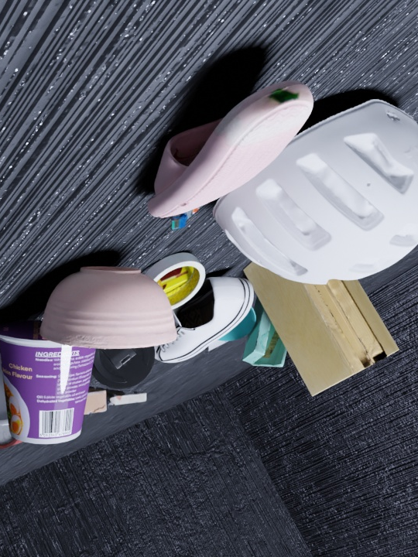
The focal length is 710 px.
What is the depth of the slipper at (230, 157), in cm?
59.6
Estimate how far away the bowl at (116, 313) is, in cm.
78.0
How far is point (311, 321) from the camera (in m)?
1.106
